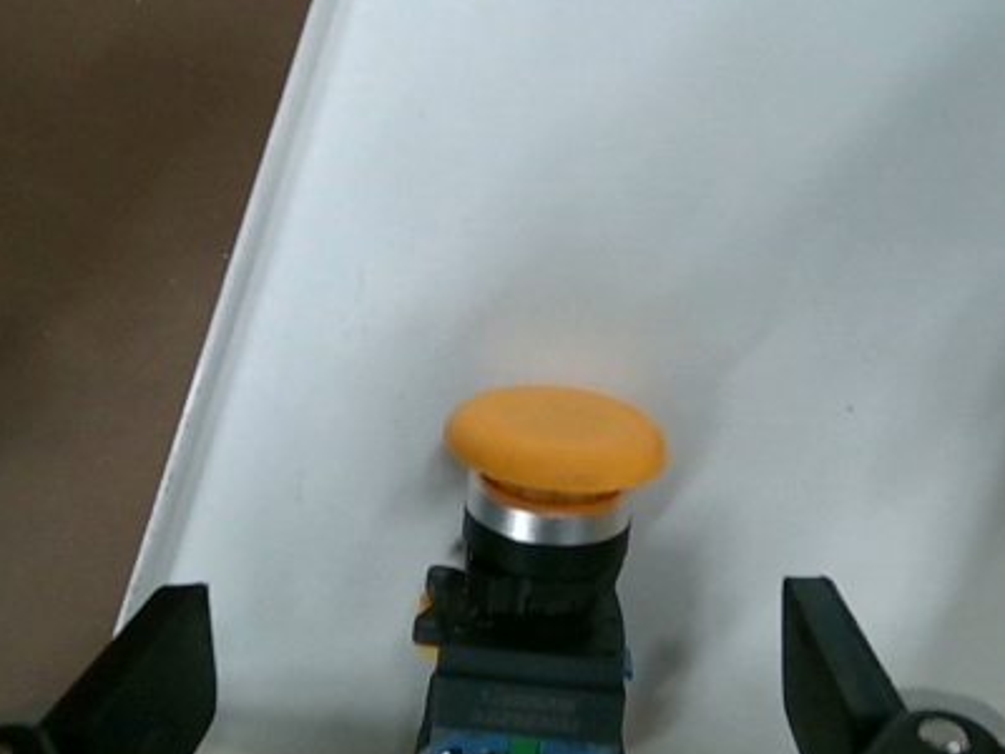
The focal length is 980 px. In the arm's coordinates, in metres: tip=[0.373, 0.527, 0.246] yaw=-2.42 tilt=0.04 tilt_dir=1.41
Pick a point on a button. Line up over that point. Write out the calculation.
Button: pixel (496, 712)
Going straight down, the gripper lands at: (499, 585)
Error right in the picture ~ -0.001 m
Error up in the picture ~ -0.023 m
Picture right, in the arm's axes = (cos(yaw), sin(yaw)) = (cos(-2.42), sin(-2.42)) = (-0.751, -0.661)
Picture up, in the arm's axes = (-sin(yaw), cos(yaw)) = (0.661, -0.751)
Move = error right * picture right + error up * picture up = -0.001 * (-0.751, -0.661) + (-0.023) * (0.661, -0.751) = (-0.014, 0.018) m
Target = tip + move = (0.373, 0.527) + (-0.014, 0.018) = (0.359, 0.545) m
Length of the move = sqrt((-0.014)**2 + 0.018**2) = 0.023 m
Lined up before moving (within 0.02 m)? 0.023 >= 0.02, so no
